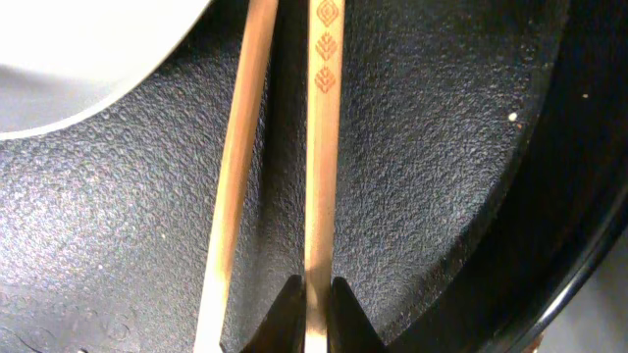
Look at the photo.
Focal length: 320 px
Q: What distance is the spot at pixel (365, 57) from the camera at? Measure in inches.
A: 3.3 in
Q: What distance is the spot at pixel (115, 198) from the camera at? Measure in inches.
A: 4.4 in
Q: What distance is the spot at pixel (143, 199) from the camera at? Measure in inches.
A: 4.3 in
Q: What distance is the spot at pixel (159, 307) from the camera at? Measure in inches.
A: 5.0 in
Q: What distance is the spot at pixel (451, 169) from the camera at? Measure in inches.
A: 3.5 in
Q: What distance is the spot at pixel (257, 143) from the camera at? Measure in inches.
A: 3.8 in
